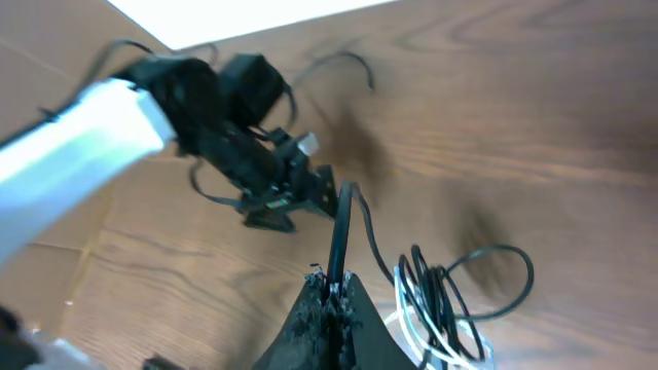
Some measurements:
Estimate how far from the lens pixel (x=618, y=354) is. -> 33.1 centimetres
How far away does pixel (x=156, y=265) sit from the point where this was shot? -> 70.0 centimetres
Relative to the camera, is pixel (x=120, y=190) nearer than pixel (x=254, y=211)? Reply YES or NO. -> NO
